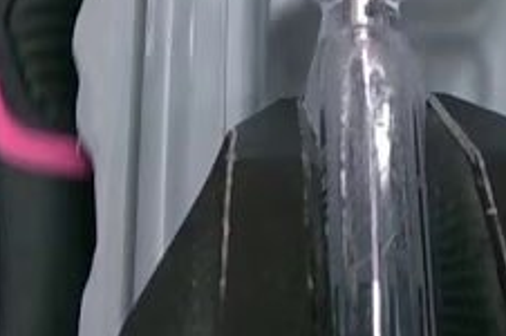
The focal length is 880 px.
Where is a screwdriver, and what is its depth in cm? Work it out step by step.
Pixel: (366, 101)
Endpoints: (305, 106), (423, 100)
Span in the image = sqrt((423 - 305)^2 + (106 - 100)^2) = 118 px
Physical span ≈ 1.4 cm
Distance from the camera = focal length * physical span / span in the image = 880 * 1.4 / 118 = 10.4 cm
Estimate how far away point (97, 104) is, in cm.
11.7
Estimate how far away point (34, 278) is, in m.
0.11
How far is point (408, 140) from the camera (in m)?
0.10
